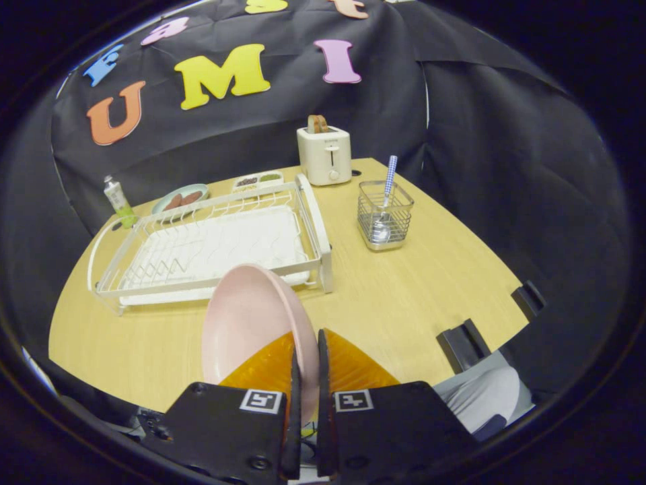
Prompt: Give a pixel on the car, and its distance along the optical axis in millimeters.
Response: can't see any car

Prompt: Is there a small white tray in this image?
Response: yes

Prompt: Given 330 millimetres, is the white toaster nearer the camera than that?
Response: no

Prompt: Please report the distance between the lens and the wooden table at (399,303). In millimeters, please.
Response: 276

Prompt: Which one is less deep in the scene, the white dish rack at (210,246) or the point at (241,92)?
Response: white dish rack at (210,246)

